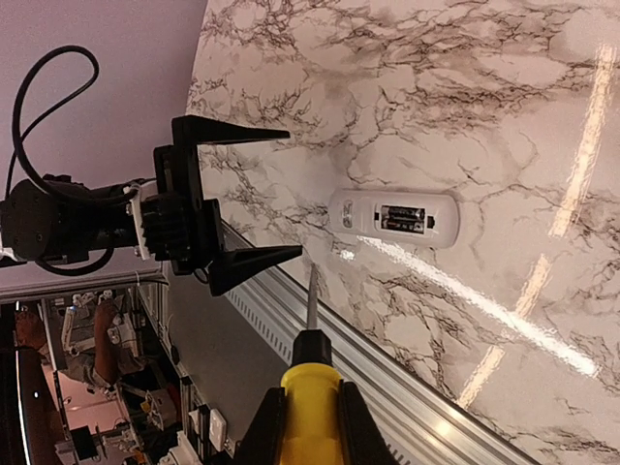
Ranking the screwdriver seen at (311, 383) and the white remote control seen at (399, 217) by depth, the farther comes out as the white remote control.
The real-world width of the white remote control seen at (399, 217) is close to 1.7 inches.
